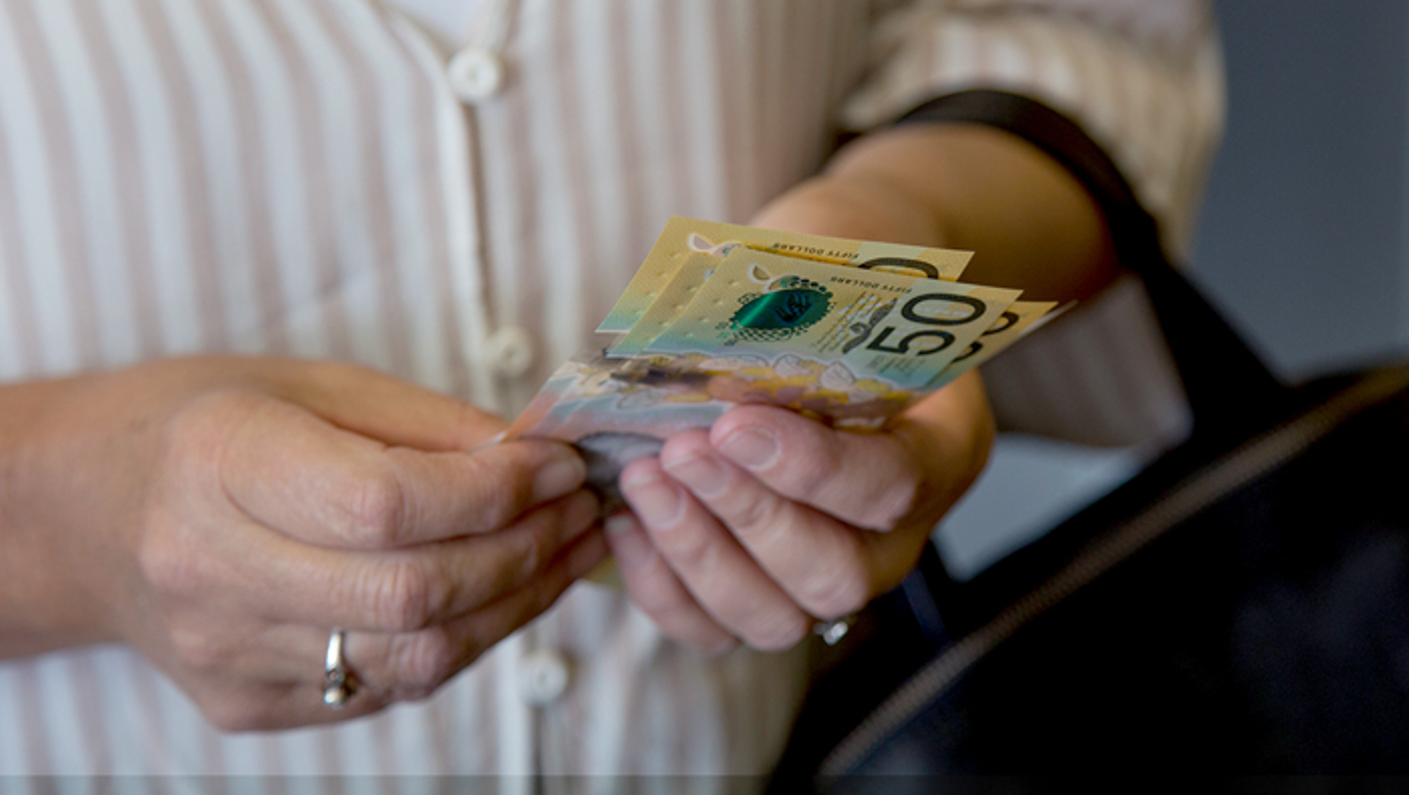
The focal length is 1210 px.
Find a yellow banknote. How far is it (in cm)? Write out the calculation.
Location: (775, 244)
Opposite edges: (635, 276), (969, 252)
Apparent span = sqrt((969 - 635)^2 + (276 - 252)^2) = 335 px
Physical span ≈ 8.2 cm
Distance = focal length * physical span / apparent span = 1210 * 8.2 / 335 = 29.6 cm
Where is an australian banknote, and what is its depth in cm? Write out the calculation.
Location: (769, 339)
Opposite edges: (516, 419), (1051, 306)
Apparent span = sqrt((1051 - 516)^2 + (419 - 306)^2) = 547 px
Physical span ≈ 14.7 cm
Distance = focal length * physical span / apparent span = 1210 * 14.7 / 547 = 32.5 cm
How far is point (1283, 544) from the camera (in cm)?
42.4
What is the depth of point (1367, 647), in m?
0.42
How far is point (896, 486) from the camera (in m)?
0.37
